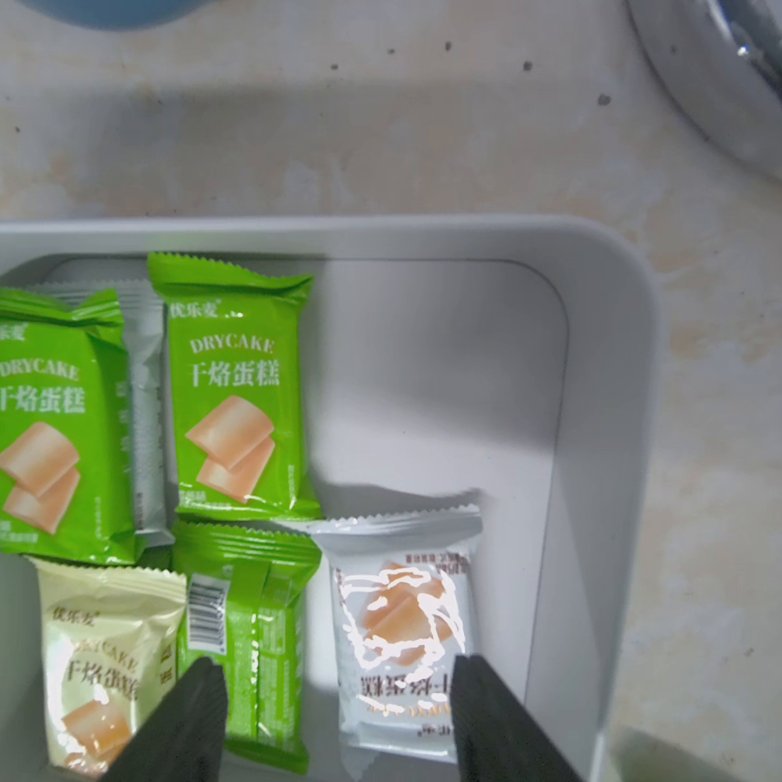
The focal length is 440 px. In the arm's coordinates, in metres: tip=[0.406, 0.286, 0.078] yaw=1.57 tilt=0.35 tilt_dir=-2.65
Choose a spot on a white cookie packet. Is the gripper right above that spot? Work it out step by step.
White cookie packet: at (399, 560)
Spot straight below the gripper: (369, 551)
Gap right in the picture ≈ 0.009 m
Gap up in the picture ≈ -0.003 m
Picture right, in the arm's axes = (cos(yaw), sin(yaw)) = (cos(1.57), sin(1.57)) = (0.001, 1.000)
Picture up, in the arm's axes = (-sin(yaw), cos(yaw)) = (-1.000, 0.001)
Move = gap right × picture right + gap up × picture up = 0.009 × (0.001, 1.000) + (-0.003) × (-1.000, 0.001) = (0.003, 0.009) m
Target = tip + move = (0.406, 0.286) + (0.003, 0.009) = (0.409, 0.295) m
Distance to move = √(0.003² + 0.009²) = 0.009 m
Lined up (within 0.02 m)? 0.009 < 0.02, so yes
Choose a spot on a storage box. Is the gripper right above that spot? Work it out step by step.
Storage box: at (481, 332)
Spot straight below the gripper: (369, 551)
Gap right in the picture ≈ 0.033 m
Gap up in the picture ≈ 0.065 m
Picture right, in the arm's axes = (cos(yaw), sin(yaw)) = (cos(1.57), sin(1.57)) = (0.001, 1.000)
Picture up, in the arm's axes = (-sin(yaw), cos(yaw)) = (-1.000, 0.001)
Move = gap right × picture right + gap up × picture up = 0.033 × (0.001, 1.000) + 0.065 × (-1.000, 0.001) = (-0.065, 0.033) m
Target = tip + move = (0.406, 0.286) + (-0.065, 0.033) = (0.341, 0.319) m
Distance to move = √((-0.065)² + 0.033²) = 0.073 m
Lined up (within 0.02 m)? 0.073 ≥ 0.02, so no
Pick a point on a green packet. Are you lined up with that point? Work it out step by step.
Green packet: at (234, 311)
Spot straight below the gripper: (369, 551)
Gap right in the picture ≈ -0.040 m
Gap up in the picture ≈ 0.070 m
Picture right, in the arm's axes = (cos(yaw), sin(yaw)) = (cos(1.57), sin(1.57)) = (0.001, 1.000)
Picture up, in the arm's axes = (-sin(yaw), cos(yaw)) = (-1.000, 0.001)
Move = gap right × picture right + gap up × picture up = -0.040 × (0.001, 1.000) + 0.070 × (-1.000, 0.001) = (-0.070, -0.040) m
Target = tip + move = (0.406, 0.286) + (-0.070, -0.040) = (0.336, 0.246) m
Distance to move = √((-0.070)² + (-0.040)²) = 0.081 m
Lined up (within 0.02 m)? 0.081 ≥ 0.02, so no
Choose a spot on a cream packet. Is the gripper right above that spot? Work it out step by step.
Cream packet: at (112, 612)
Spot straight below the gripper: (369, 551)
Gap right in the picture ≈ -0.082 m
Gap up in the picture ≈ -0.019 m
Picture right, in the arm's axes = (cos(yaw), sin(yaw)) = (cos(1.57), sin(1.57)) = (0.001, 1.000)
Picture up, in the arm's axes = (-sin(yaw), cos(yaw)) = (-1.000, 0.001)
Move = gap right × picture right + gap up × picture up = -0.082 × (0.001, 1.000) + (-0.019) × (-1.000, 0.001) = (0.019, -0.082) m
Target = tip + move = (0.406, 0.286) + (0.019, -0.082) = (0.425, 0.204) m
Distance to move = √(0.019² + (-0.082)²) = 0.084 m
Lined up (within 0.02 m)? 0.084 ≥ 0.02, so no
